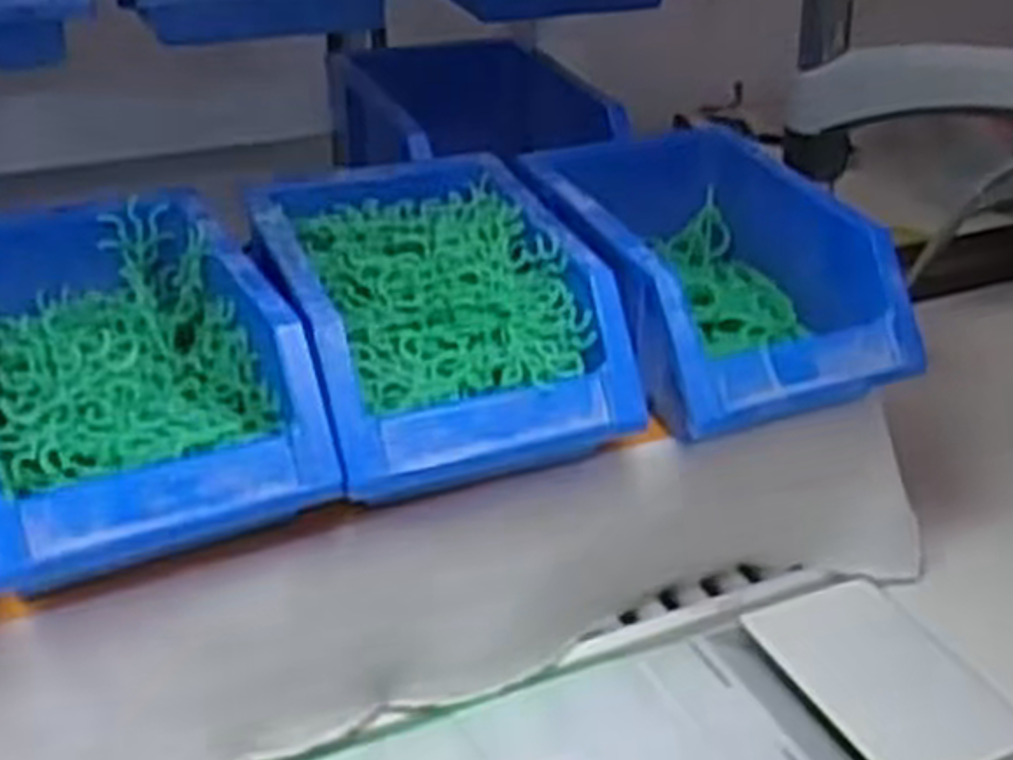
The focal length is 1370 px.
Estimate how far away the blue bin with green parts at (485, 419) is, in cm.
59.1
